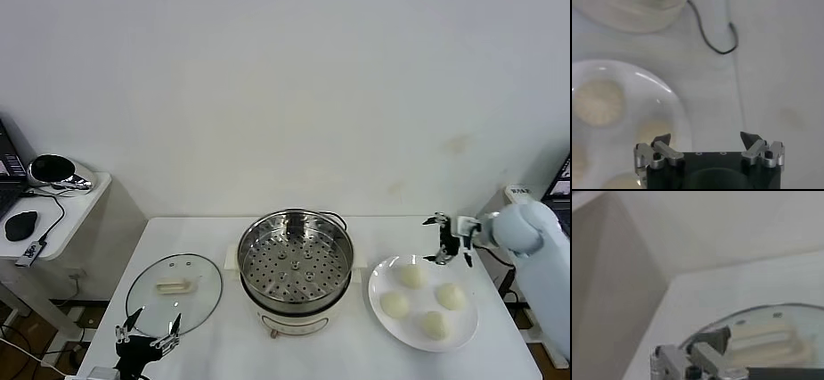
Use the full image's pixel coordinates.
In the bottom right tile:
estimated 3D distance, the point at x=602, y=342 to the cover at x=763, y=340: 54 centimetres
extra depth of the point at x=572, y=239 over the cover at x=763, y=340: 35 centimetres
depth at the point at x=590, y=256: 77 centimetres
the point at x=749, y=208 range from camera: 66 centimetres
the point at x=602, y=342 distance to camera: 87 centimetres
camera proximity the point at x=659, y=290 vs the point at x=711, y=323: The point at x=711, y=323
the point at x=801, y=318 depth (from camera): 49 centimetres
